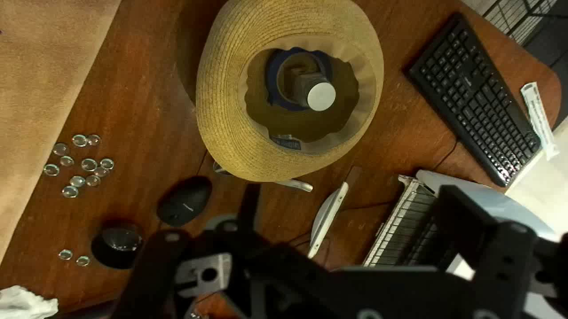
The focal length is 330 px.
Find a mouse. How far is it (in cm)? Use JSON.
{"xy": [184, 201], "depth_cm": 55.3}
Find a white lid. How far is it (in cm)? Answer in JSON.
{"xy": [321, 96], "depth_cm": 45.7}
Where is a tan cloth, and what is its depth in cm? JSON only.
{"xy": [45, 66], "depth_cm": 43.5}
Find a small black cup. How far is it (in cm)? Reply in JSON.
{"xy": [104, 255], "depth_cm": 56.0}
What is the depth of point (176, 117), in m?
0.519
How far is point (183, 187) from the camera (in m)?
0.559
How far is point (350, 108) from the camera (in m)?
0.526
